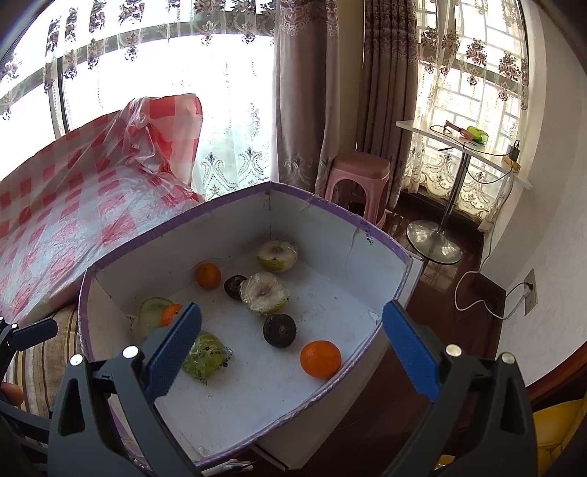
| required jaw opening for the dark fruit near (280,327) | 4.0 centimeters |
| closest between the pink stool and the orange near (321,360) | The orange |
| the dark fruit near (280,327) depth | 25.4 centimeters |
